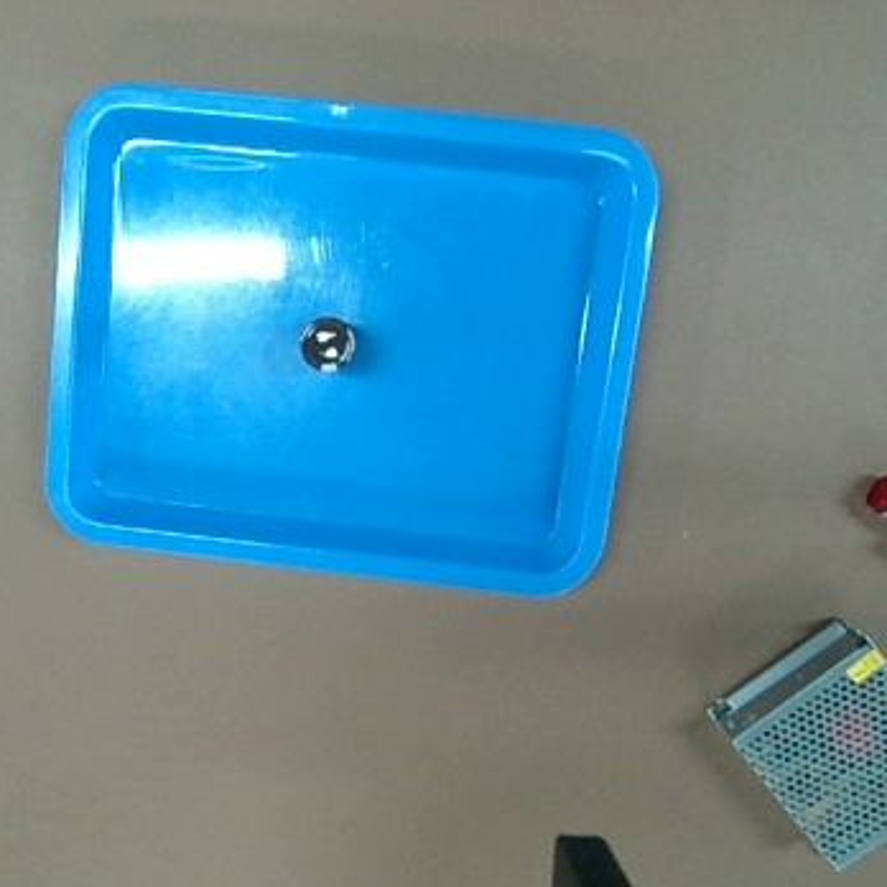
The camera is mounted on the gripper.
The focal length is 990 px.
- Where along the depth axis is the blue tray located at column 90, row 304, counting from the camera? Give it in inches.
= 23.1
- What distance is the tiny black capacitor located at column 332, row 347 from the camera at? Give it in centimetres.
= 54.4
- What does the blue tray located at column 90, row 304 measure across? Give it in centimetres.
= 33.4
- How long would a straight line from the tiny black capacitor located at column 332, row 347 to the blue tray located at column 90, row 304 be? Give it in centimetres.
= 15.3
